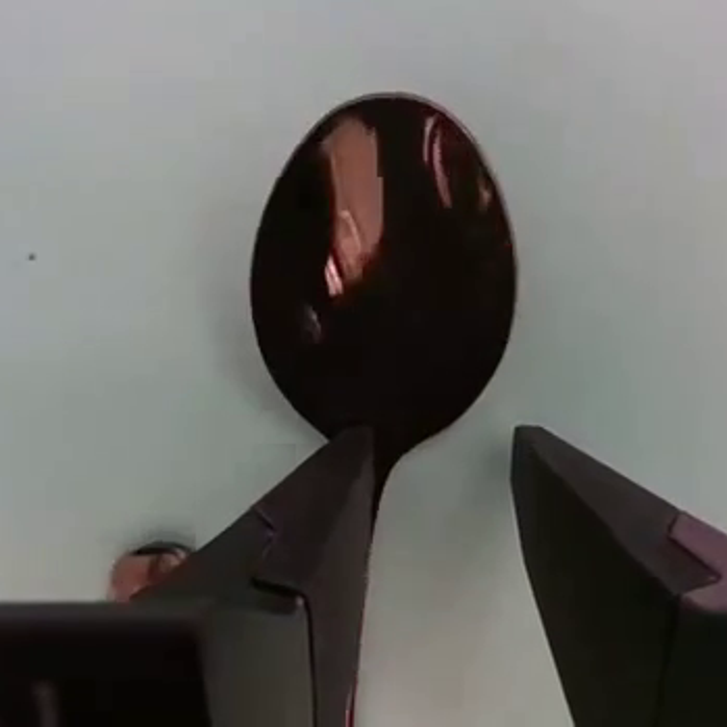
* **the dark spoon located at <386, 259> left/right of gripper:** Left.
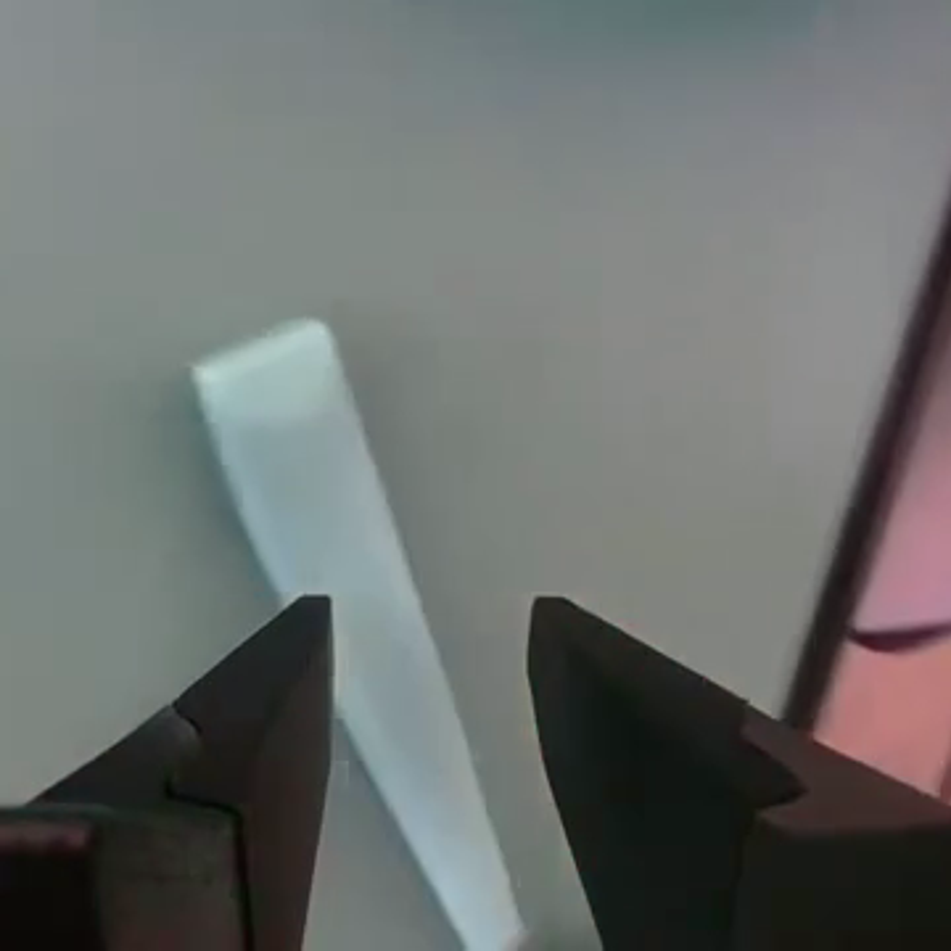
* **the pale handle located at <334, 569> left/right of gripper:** Left.
